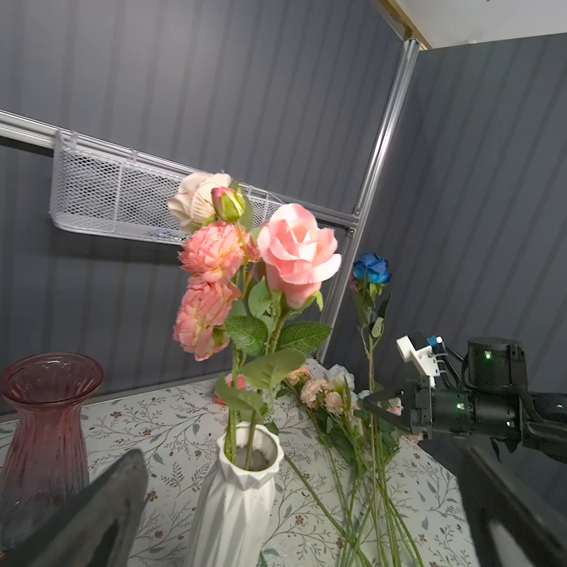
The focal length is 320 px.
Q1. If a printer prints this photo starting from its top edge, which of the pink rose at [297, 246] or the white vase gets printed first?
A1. The pink rose

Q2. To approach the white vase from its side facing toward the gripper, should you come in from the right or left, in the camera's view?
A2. Right

